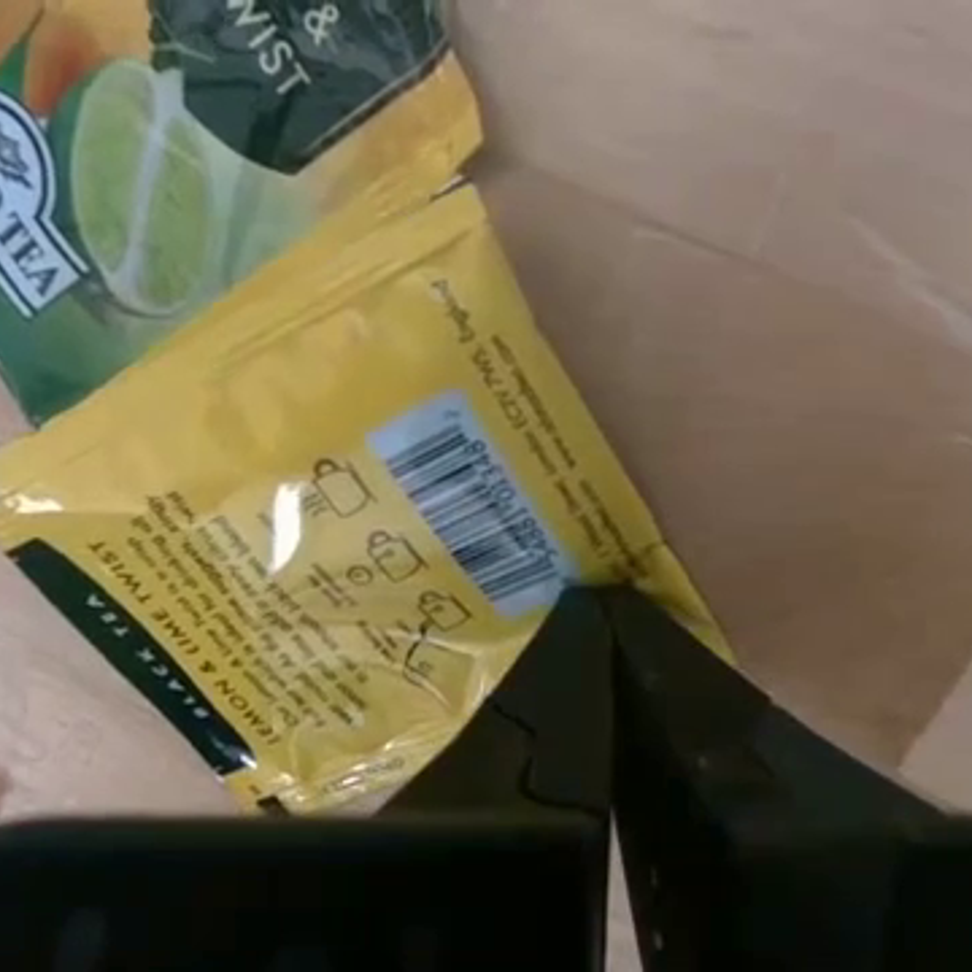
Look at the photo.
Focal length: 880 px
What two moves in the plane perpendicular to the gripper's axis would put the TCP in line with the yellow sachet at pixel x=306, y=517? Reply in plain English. For the TCP to aim directly at the yellow sachet at pixel x=306, y=517, the required in-plane correction is 1.5 inches left and 0.6 inches up.
